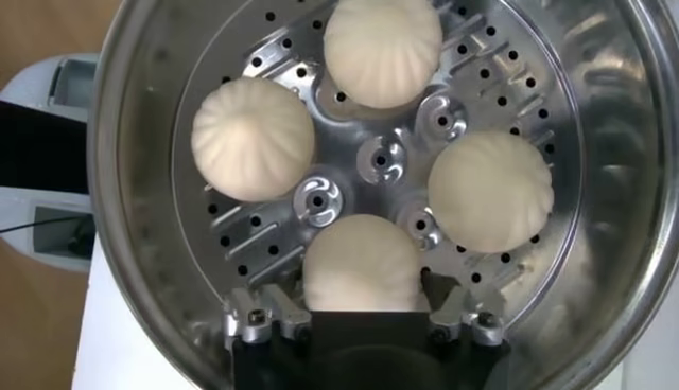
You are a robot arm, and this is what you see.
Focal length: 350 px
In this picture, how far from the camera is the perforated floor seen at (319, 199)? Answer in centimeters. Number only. 24.2
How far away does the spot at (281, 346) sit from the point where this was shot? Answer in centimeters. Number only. 14.2
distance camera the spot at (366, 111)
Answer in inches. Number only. 9.5
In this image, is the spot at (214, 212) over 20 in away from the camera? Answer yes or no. no
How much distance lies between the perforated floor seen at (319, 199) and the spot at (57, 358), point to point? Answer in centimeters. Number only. 136.2
